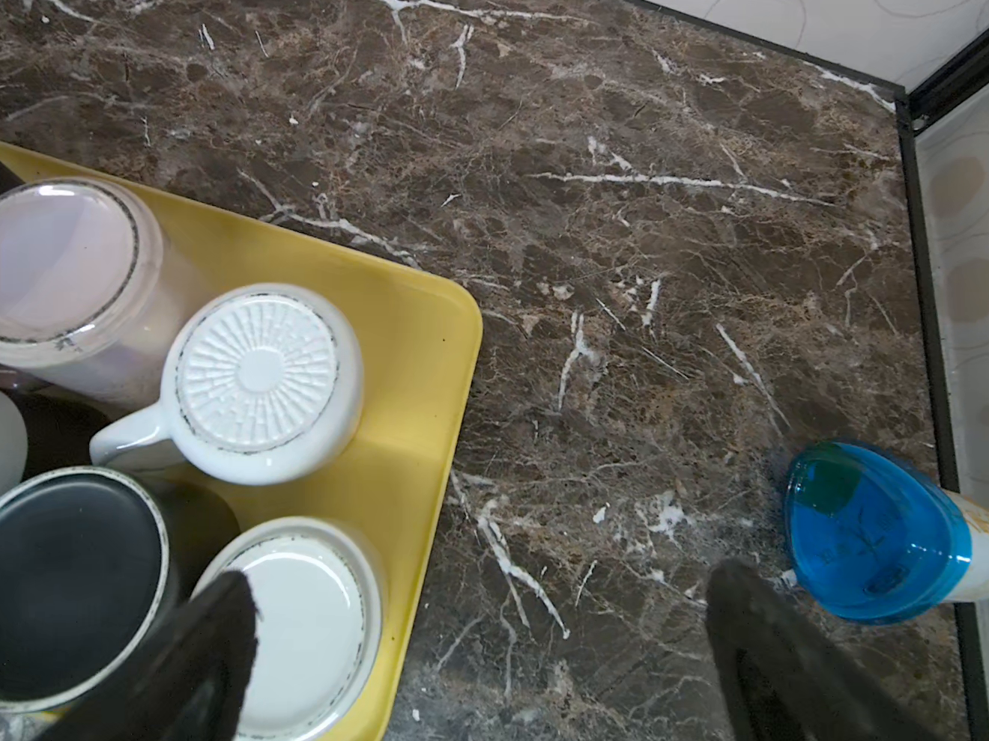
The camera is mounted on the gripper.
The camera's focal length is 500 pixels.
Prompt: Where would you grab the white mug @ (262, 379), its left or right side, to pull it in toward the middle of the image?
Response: Right

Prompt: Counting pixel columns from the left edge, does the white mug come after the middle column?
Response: No

